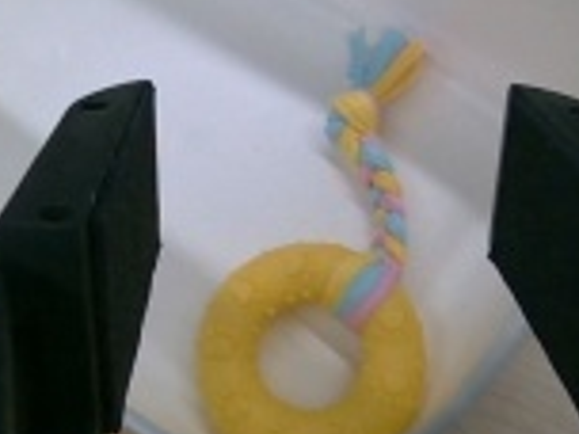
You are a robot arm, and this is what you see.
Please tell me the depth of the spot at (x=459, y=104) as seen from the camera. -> Depth: 301 millimetres.
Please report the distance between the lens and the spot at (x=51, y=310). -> I'd say 74 millimetres.
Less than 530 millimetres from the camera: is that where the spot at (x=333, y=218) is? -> Yes
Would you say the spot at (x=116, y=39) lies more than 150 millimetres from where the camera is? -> Yes
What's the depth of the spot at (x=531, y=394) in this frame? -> It's about 269 millimetres away.
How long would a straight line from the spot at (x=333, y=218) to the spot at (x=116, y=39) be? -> Somewhere around 116 millimetres.
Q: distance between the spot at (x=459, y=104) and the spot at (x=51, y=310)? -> Straight line: 246 millimetres.
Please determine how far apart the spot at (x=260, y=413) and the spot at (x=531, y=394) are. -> Just about 85 millimetres.
